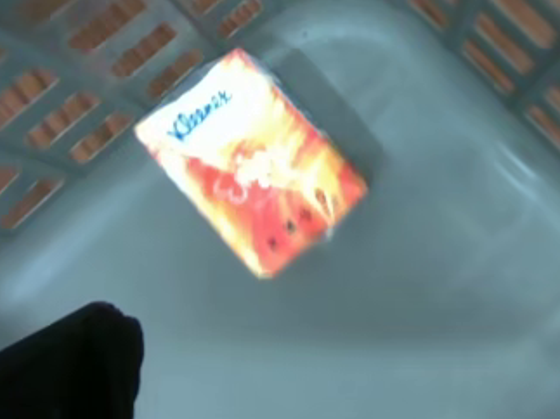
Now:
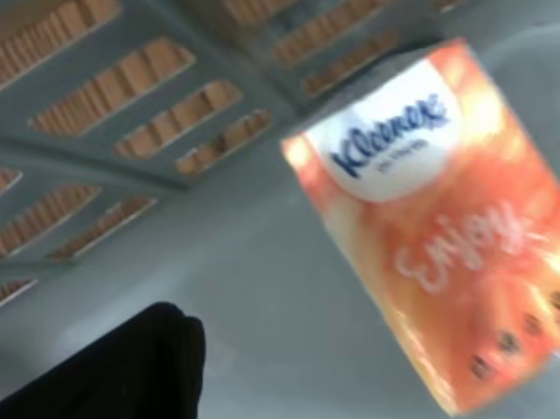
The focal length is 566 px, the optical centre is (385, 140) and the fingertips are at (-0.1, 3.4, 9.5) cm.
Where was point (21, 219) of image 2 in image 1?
out of view
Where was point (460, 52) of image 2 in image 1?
[238, 56]
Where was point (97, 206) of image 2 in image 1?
[22, 183]
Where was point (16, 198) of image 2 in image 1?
out of view
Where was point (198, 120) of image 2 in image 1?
[76, 119]
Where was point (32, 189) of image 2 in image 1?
out of view
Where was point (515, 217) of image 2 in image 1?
[284, 150]
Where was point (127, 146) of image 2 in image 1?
[31, 139]
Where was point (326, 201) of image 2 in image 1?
[166, 159]
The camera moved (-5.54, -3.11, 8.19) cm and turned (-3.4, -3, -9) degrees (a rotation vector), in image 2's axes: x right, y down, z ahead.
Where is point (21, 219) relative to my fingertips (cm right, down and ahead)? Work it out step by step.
Match in image 1: out of view, so can't triangulate
Estimated depth ≈ 11.4 cm
Right of the camera = (x - centre x) · depth / focal length = (21 - 385) · 11.4 / 566 = -7.3 cm
Down from the camera = (y - centre y) · depth / focal length = (219 - 140) · 11.4 / 566 = 1.6 cm
From the fingertips = (right, down, depth) - fingertips = (-7.3, 1.6, 11.4) - (-0.1, 3.4, 9.5) = (-7.2, -1.8, 1.9) cm
Between the fingers? no
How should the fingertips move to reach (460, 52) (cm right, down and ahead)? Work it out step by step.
Match in image 1: (238, 56)
Lens distortion: small
With the camera's turn undone = (238, 56) rotated by (3.4, 3, 9) degrees = (285, 3)
Parallax in x = 285 - 460 = -175 px
Pixels from centre = 285 - 385 = -100 px
Depth = (focal length · move right - pixels from centre · move ahead) / parallax = (566 · (-5.54) - (-100) · 8.19) / (-175) = (-3135.64 - (-819)) / (-175) = -2316.64 / (-175) = 13.2 cm
Right of the camera = (x - centre x) · depth / focal length = (460 - 385) · 13.2 / 566 = 1.7 cm
Down from the camera = (y - centre y) · depth / focal length = (52 - 140) · 13.2 / 566 = -2.1 cm
From the fingertips = (right, down, depth) - fingertips = (1.7, -2.1, 13.2) - (-0.1, 3.4, 9.5) = (1.8, -5.5, 3.7) cm
Between the fingers? no
